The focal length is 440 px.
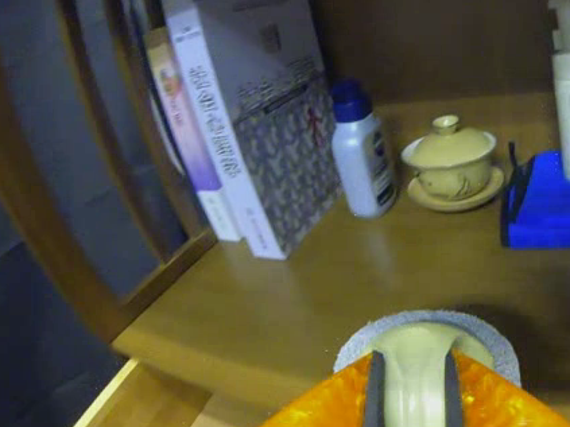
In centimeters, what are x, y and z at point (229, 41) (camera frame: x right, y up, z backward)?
(-4.9, 14.7, -31.3)

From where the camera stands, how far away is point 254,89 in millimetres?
342

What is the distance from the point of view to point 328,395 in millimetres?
122

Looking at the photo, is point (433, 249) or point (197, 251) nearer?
point (433, 249)

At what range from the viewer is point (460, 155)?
329 mm

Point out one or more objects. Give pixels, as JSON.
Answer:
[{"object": "pale cup", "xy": [418, 423]}]

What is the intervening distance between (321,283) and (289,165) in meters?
0.124

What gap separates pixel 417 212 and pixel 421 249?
2.45 inches

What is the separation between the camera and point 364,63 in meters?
0.444

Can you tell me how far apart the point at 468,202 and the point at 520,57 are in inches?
7.01

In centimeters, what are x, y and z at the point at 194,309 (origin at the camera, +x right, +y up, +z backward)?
(-7.8, -9.0, -35.6)

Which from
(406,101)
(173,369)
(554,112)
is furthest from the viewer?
(406,101)

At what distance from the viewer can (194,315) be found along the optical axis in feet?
1.141

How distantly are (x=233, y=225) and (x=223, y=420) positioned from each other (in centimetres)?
21.3

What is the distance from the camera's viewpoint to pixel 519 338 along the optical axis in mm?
221

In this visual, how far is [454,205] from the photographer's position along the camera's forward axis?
13.87 inches

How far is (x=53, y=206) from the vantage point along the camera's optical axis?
0.985ft

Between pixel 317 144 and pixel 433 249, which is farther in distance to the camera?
pixel 317 144
